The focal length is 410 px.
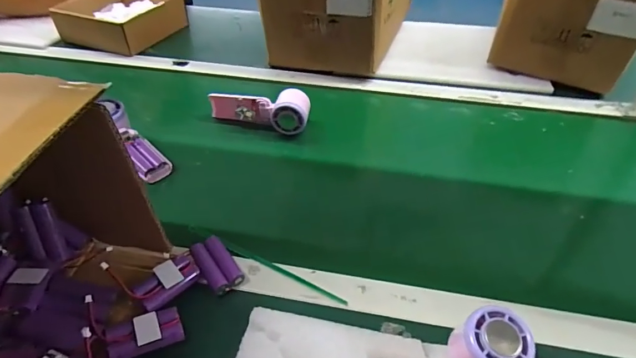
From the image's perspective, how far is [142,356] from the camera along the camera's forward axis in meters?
0.386

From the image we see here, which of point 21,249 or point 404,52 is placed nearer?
point 21,249

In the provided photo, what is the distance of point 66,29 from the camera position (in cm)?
90.5

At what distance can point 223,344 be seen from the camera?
1.295 ft

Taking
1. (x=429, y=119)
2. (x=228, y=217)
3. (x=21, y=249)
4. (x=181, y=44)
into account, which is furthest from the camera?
(x=181, y=44)

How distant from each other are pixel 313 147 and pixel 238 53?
14.85 inches

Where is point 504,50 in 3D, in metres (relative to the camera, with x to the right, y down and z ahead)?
(0.348, -0.239, 0.773)

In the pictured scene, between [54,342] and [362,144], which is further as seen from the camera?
[362,144]

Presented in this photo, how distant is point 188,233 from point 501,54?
646mm

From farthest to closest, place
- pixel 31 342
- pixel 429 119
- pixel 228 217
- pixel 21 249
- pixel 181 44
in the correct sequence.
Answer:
pixel 181 44 → pixel 429 119 → pixel 228 217 → pixel 21 249 → pixel 31 342

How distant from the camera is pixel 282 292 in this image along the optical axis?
44.7cm

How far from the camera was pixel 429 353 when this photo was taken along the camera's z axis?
391 millimetres

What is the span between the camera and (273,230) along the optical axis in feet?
1.869

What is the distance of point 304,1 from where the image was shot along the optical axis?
0.721 meters

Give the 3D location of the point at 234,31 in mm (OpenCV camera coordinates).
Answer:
(-195, -343, 967)

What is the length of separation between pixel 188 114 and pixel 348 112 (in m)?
0.276

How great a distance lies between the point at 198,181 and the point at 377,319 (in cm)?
31.0

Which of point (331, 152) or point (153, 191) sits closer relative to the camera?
point (153, 191)

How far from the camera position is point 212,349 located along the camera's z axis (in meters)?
0.392

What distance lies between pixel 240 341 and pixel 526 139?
1.803 feet

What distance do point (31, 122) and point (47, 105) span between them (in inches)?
0.69

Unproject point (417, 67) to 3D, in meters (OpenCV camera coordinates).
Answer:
(0.196, -0.219, 0.815)

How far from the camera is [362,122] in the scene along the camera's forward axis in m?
0.697
